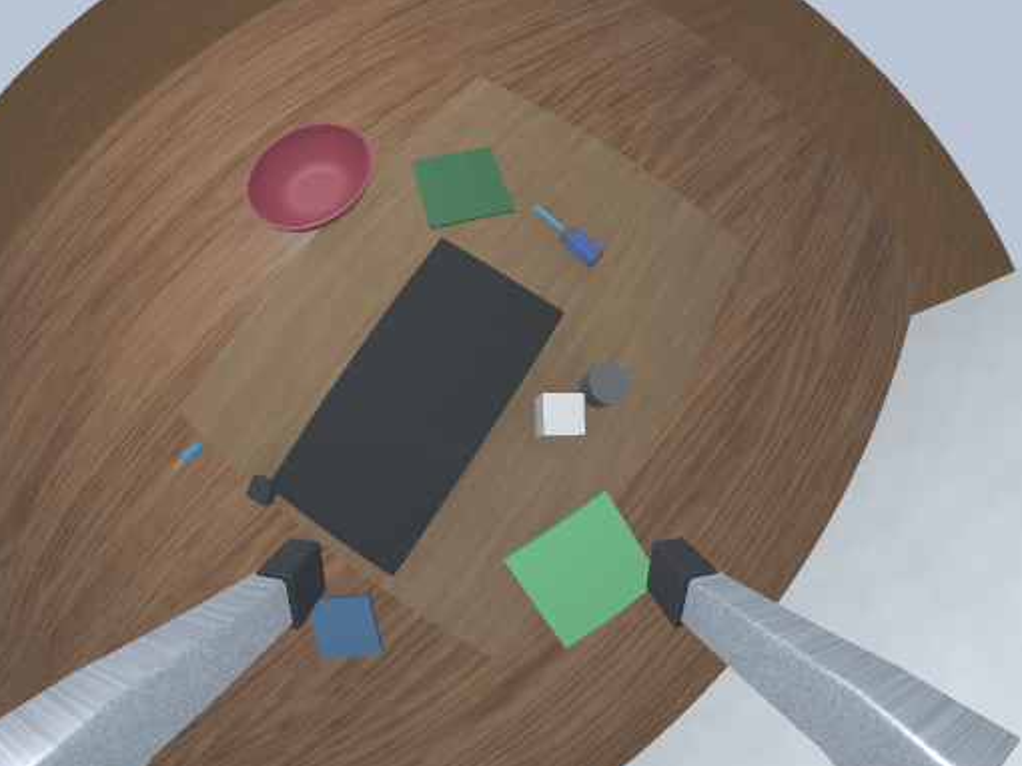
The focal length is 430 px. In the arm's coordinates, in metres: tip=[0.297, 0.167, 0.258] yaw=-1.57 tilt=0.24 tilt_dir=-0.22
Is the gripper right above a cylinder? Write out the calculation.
Cylinder: at (604, 386)
Going straight down, the gripper lands at: (465, 495)
Gap right in the image ~ 0.114 m
Gap up in the image ~ 0.090 m
Image right, in the arm's axes = (cos(yaw), sin(yaw)) = (cos(-1.57), sin(-1.57)) = (0.001, -1.000)
Image up, in the arm's axes = (-sin(yaw), cos(yaw)) = (1.000, 0.001)
Move = gap right * image right + gap up * image up = 0.114 * (0.001, -1.000) + 0.090 * (1.000, 0.001) = (0.090, -0.114) m
Target = tip + move = (0.297, 0.167) + (0.090, -0.114) = (0.387, 0.053) m
Distance to move = sqrt(0.090**2 + (-0.114)**2) = 0.145 m
Lined up (within 0.02 m)? 0.145 >= 0.02, so no
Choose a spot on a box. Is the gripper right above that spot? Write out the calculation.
Box: at (415, 404)
Going straight down, the gripper lands at: (465, 495)
Gap right in the image ~ -0.040 m
Gap up in the image ~ 0.074 m
Image right, in the arm's axes = (cos(yaw), sin(yaw)) = (cos(-1.57), sin(-1.57)) = (0.001, -1.000)
Image up, in the arm's axes = (-sin(yaw), cos(yaw)) = (1.000, 0.001)
Move = gap right * image right + gap up * image up = -0.040 * (0.001, -1.000) + 0.074 * (1.000, 0.001) = (0.074, 0.040) m
Target = tip + move = (0.297, 0.167) + (0.074, 0.040) = (0.371, 0.207) m
Distance to move = sqrt(0.074**2 + 0.040**2) = 0.084 m
Lined up (within 0.02 m)? 0.084 >= 0.02, so no
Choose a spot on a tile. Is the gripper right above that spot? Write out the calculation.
Tile: at (582, 570)
Going straight down, the gripper lands at: (465, 495)
Gap right in the image ~ 0.101 m
Gap up in the image ~ -0.069 m
Image right, in the arm's axes = (cos(yaw), sin(yaw)) = (cos(-1.57), sin(-1.57)) = (0.001, -1.000)
Image up, in the arm's axes = (-sin(yaw), cos(yaw)) = (1.000, 0.001)
Move = gap right * image right + gap up * image up = 0.101 * (0.001, -1.000) + (-0.069) * (1.000, 0.001) = (-0.069, -0.101) m
Target = tip + move = (0.297, 0.167) + (-0.069, -0.101) = (0.228, 0.066) m
Distance to move = sqrt((-0.069)**2 + (-0.101)**2) = 0.122 m
Lined up (within 0.02 m)? 0.122 >= 0.02, so no
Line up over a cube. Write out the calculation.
Cube: at (560, 416)
Going straight down, the gripper lands at: (465, 495)
Gap right in the image ~ 0.074 m
Gap up in the image ~ 0.065 m
Image right, in the arm's axes = (cos(yaw), sin(yaw)) = (cos(-1.57), sin(-1.57)) = (0.001, -1.000)
Image up, in the arm's axes = (-sin(yaw), cos(yaw)) = (1.000, 0.001)
Move = gap right * image right + gap up * image up = 0.074 * (0.001, -1.000) + 0.065 * (1.000, 0.001) = (0.065, -0.074) m
Target = tip + move = (0.297, 0.167) + (0.065, -0.074) = (0.362, 0.093) m
Distance to move = sqrt(0.065**2 + (-0.074)**2) = 0.098 m
Lined up already (within 0.02 m)? 0.098 >= 0.02, so no
